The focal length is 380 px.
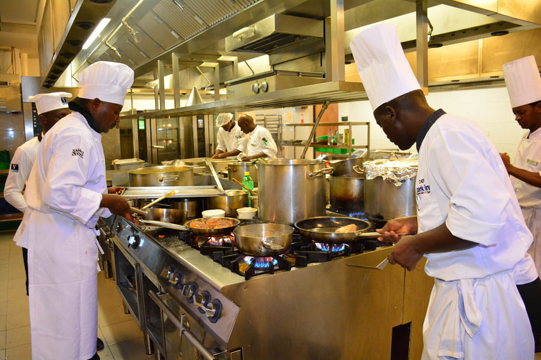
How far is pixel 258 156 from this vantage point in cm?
455

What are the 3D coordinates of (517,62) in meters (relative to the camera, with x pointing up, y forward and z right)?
(0.83, 2.67, 1.74)

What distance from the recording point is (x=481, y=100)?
4742mm

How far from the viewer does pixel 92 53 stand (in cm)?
498

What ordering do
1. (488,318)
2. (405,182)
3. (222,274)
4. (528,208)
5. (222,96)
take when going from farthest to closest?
(222,96)
(528,208)
(405,182)
(222,274)
(488,318)

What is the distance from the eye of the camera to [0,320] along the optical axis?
3246 mm

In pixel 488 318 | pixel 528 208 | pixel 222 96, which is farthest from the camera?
pixel 222 96

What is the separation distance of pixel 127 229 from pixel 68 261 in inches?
21.1

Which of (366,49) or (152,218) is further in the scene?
(152,218)

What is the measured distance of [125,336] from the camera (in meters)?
2.93

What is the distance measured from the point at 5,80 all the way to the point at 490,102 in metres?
7.62

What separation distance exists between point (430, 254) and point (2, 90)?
767 centimetres

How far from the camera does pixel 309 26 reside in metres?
2.42

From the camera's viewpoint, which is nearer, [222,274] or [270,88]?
[222,274]

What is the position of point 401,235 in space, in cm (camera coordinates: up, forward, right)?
(-23, 155, 54)

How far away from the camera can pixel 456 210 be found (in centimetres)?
109

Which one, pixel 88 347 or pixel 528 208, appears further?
pixel 528 208

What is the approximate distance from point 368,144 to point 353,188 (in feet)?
13.0

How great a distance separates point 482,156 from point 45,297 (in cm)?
221

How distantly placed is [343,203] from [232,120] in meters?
3.88

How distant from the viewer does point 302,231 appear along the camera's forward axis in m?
1.74

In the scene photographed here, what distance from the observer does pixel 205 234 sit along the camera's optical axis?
1.90 metres

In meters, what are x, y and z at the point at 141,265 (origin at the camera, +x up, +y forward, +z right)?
(-0.50, 2.22, -0.76)
